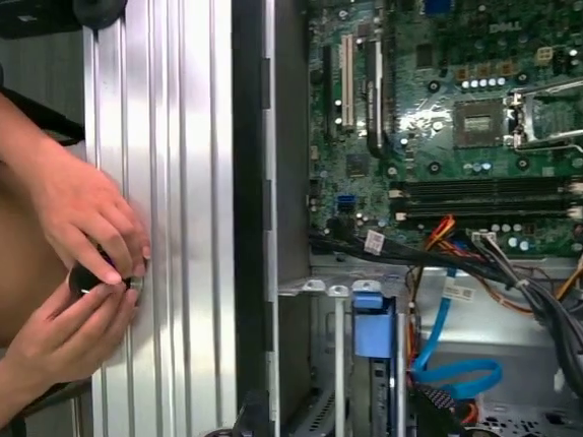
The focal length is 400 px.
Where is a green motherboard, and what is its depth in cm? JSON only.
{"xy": [416, 127], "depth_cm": 37.4}
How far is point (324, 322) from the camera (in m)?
0.415
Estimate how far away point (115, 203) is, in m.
0.450
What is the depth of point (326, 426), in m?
0.315
